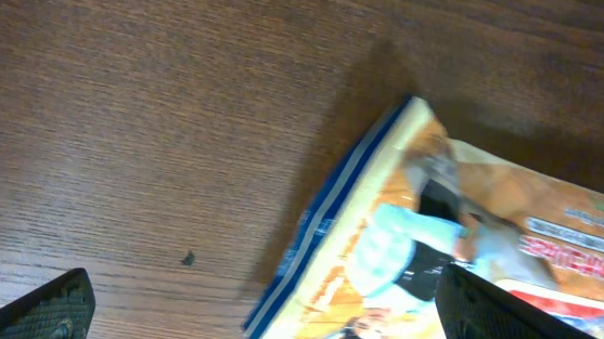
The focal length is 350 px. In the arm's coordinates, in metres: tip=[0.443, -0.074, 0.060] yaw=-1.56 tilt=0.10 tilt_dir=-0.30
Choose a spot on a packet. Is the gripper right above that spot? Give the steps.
Packet: pixel (424, 205)
Where the gripper would land: (261, 183)
Error right in the picture: about 0.062 m
Error up in the picture: about 0.003 m
Picture right, in the arm's axes = (cos(yaw), sin(yaw)) = (cos(-1.56), sin(-1.56)) = (0.011, -1.000)
Picture up, in the arm's axes = (-sin(yaw), cos(yaw)) = (1.000, 0.011)
Move = error right * picture right + error up * picture up = 0.062 * (0.011, -1.000) + 0.003 * (1.000, 0.011) = (0.004, -0.062) m
Goal = tip + move = (0.443, -0.074) + (0.004, -0.062) = (0.447, -0.136) m
Distance to move = sqrt(0.004^2 + (-0.062)^2) = 0.062 m
Lined up (within 0.02 m)? 0.062 >= 0.02, so no
